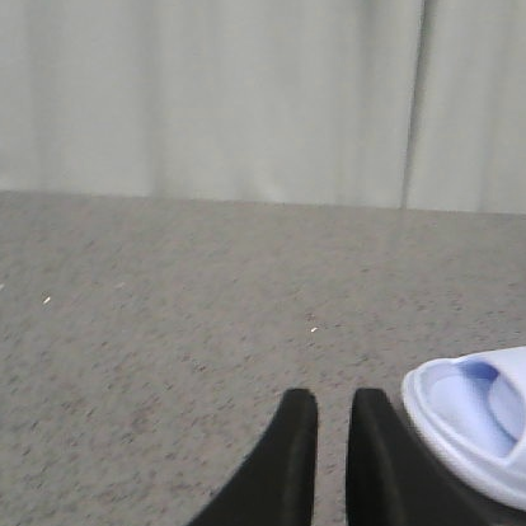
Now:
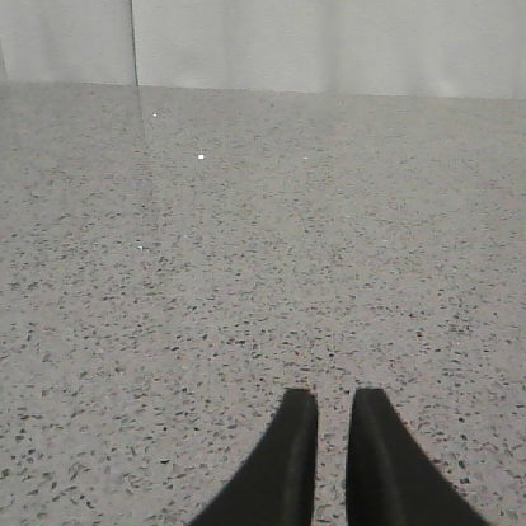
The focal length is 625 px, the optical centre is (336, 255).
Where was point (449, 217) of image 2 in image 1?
[263, 359]
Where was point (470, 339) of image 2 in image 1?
hidden
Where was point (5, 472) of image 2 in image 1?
out of view
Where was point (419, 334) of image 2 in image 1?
hidden
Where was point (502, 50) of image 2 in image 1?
[325, 161]
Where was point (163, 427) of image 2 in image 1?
out of view
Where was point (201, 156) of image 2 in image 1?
[1, 286]
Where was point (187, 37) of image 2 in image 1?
out of view
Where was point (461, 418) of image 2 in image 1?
out of view
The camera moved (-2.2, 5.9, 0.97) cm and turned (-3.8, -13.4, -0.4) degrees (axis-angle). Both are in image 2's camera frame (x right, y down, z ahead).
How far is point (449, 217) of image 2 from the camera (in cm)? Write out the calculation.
Same point in image 1: (263, 359)
Lens distortion: small
With the camera's turn undone = (263, 359) rotated by (3.8, 13.4, 0.4) degrees = (409, 317)
Parallax in y = 317 - 217 = 100 px
Pixels from centre = 317 - 255 = 62 px
Depth = (focal length * move down - pixels from centre * move ahead) / parallax = (625 * 5.9 - 62 * 0.97) / 100 = (3687.5 - 60.14) / 100 = 3627.36 / 100 = 36.3 cm
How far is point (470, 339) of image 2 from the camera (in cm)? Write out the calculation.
Same point in image 1: hidden, so can't triangulate
Depth: about 25.9 cm
